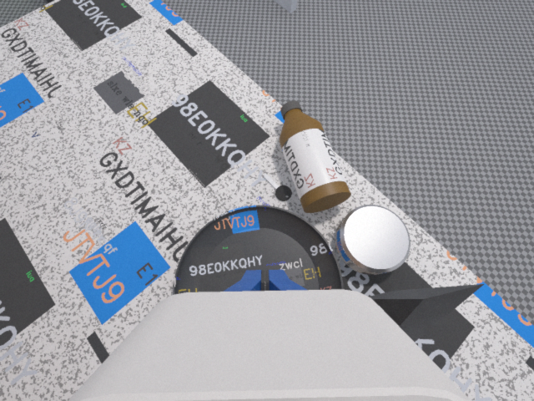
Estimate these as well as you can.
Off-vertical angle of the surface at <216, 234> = 57°
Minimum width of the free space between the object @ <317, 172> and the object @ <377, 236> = 1.6 cm
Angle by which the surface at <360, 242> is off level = 0°
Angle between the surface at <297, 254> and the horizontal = 0°
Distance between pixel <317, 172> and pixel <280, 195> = 7.3 cm
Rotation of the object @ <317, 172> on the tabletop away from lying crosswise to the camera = 74°
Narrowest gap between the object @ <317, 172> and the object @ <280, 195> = 1.2 cm
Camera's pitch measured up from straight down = 20°
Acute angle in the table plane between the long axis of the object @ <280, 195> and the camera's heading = 50°
